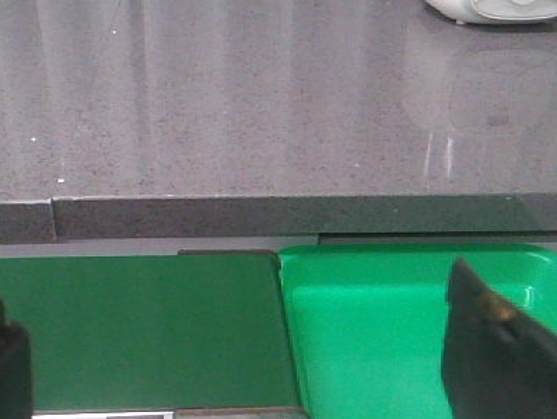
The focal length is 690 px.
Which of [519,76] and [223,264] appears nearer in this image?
[223,264]

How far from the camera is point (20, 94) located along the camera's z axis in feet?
2.391

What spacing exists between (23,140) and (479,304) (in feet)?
1.974

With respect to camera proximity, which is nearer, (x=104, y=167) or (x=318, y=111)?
(x=104, y=167)

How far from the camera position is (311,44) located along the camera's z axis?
914 mm

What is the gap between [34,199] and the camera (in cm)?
55.5

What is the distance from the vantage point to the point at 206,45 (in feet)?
2.930

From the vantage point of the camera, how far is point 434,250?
630mm

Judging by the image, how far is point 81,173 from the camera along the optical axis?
59.3cm

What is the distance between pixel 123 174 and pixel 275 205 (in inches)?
5.33

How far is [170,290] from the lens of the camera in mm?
507

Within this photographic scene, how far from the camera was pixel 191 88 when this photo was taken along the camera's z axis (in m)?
0.765

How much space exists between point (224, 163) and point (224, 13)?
47.7cm

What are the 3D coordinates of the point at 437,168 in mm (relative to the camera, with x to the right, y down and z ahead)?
(141, -37, 631)

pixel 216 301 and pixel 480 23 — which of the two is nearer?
pixel 216 301

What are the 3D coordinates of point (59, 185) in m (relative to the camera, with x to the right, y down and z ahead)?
(-0.186, -0.020, 0.573)

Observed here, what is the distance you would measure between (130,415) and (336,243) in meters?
0.270

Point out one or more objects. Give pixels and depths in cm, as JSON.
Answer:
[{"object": "green tray", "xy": [402, 365], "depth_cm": 56.0}]
